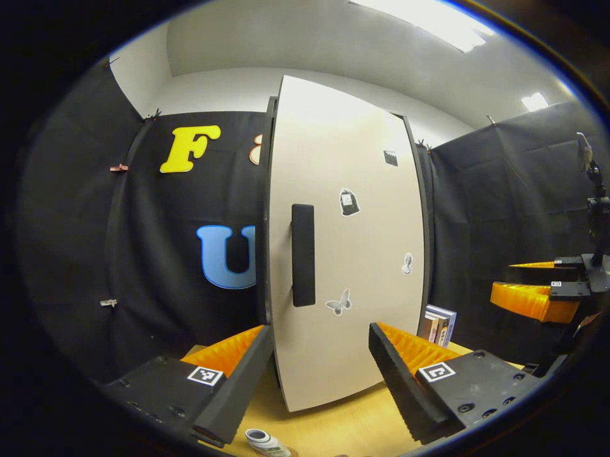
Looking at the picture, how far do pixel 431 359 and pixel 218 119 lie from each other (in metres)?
1.223

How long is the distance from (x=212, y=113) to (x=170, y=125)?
26.0 cm

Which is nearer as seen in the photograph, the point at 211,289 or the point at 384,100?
the point at 211,289

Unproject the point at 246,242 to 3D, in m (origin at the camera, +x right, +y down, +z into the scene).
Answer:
(-0.240, 0.066, 0.812)

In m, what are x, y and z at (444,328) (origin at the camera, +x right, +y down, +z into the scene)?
(0.460, 0.381, 0.481)

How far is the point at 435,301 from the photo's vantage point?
40.69 inches

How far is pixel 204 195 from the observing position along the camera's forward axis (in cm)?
80.8

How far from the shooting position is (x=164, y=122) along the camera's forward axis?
81.4 centimetres

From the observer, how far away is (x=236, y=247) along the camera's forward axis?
31.58 inches

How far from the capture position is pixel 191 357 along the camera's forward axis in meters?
0.077

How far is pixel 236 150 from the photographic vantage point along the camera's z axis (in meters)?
0.869

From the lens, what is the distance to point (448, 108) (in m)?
1.173

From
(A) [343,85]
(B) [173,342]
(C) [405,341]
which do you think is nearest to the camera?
(C) [405,341]

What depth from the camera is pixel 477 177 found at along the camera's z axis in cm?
89.1

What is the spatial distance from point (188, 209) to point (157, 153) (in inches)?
16.92

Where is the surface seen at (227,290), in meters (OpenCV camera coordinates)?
(-0.328, 0.291, 0.770)

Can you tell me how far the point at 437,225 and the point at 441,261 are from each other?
27.0cm

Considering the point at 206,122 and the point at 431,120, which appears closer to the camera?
the point at 206,122

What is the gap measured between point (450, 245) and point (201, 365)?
1.350m

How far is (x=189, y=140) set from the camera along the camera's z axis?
2.718ft

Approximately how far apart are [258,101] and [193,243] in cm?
89.4

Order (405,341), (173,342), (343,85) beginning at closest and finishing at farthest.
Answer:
(405,341)
(173,342)
(343,85)

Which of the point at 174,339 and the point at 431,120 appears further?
the point at 431,120
